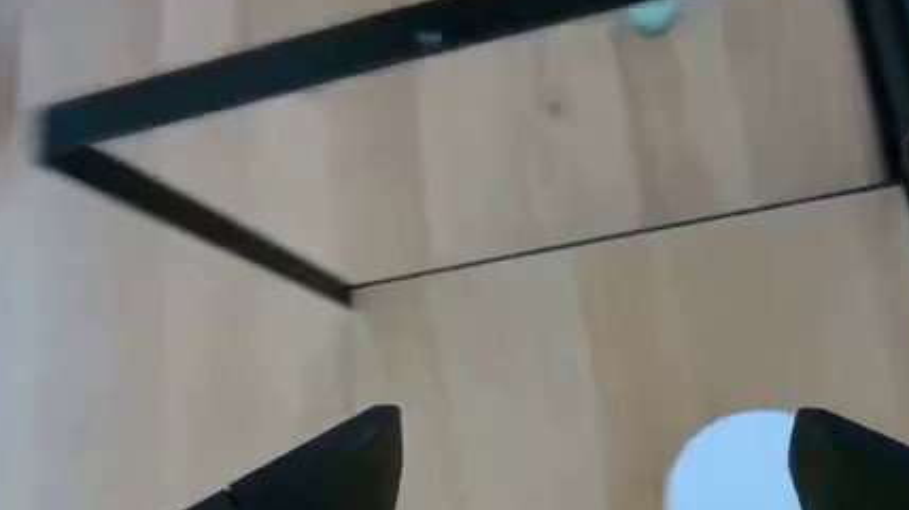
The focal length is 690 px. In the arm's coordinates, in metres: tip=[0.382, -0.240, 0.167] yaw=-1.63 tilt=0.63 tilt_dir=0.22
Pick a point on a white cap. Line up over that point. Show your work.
White cap: pixel (750, 508)
Spot straight below the gripper: (640, 480)
Offset right in the image ≈ 0.028 m
Offset up in the image ≈ -0.009 m
Image right, in the arm's axes = (cos(yaw), sin(yaw)) = (cos(-1.63), sin(-1.63)) = (-0.059, -0.998)
Image up, in the arm's axes = (-sin(yaw), cos(yaw)) = (0.998, -0.059)
Move = offset right · image right + offset up · image up = 0.028 · (-0.059, -0.998) + (-0.009) · (0.998, -0.059) = (-0.011, -0.027) m
Target = tip + move = (0.382, -0.240) + (-0.011, -0.027) = (0.371, -0.267) m
Distance to move = √((-0.011)² + (-0.027)²) = 0.029 m
Lined up before moving (within 0.02 m)? 0.029 ≥ 0.02, so no
